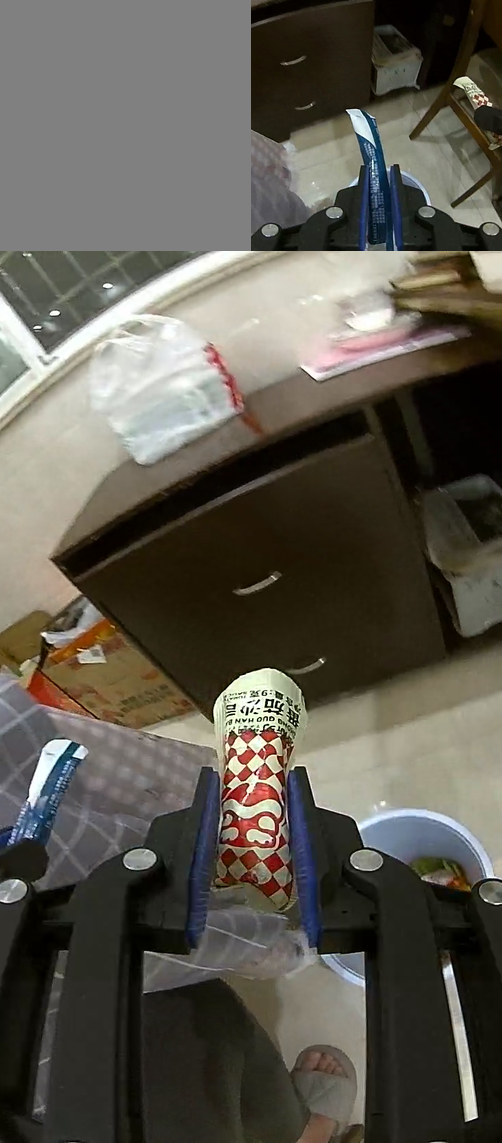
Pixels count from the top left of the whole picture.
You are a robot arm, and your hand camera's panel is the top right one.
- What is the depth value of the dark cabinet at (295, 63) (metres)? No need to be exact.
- 0.64 metres.
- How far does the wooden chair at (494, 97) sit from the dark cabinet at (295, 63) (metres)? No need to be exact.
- 0.66 metres.
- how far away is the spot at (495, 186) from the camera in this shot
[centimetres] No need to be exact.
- 85 centimetres.
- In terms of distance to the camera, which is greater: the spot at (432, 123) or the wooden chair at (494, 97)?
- The spot at (432, 123).
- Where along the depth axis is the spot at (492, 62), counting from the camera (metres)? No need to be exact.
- 0.68 metres.
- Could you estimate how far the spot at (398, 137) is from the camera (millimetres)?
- 977 millimetres.
